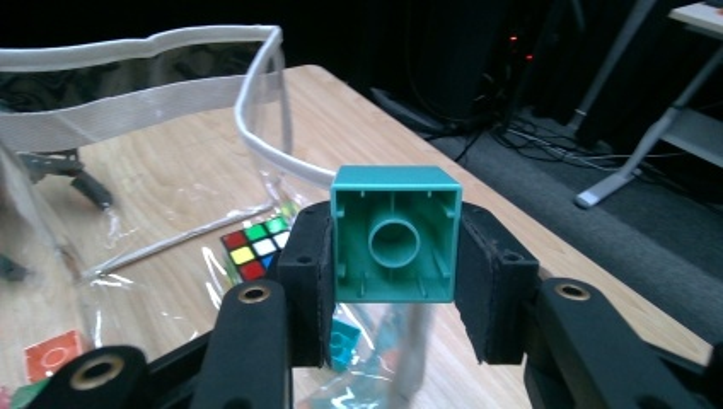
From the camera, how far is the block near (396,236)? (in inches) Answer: Approximately 3.9 in.
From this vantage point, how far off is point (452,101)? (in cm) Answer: It's roughly 171.5 cm from the lens.
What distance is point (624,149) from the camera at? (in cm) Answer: It's roughly 185.8 cm from the lens.
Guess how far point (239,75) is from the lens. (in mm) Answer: Close to 288 mm.
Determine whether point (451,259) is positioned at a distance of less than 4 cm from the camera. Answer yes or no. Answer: no
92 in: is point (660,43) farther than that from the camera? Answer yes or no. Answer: no
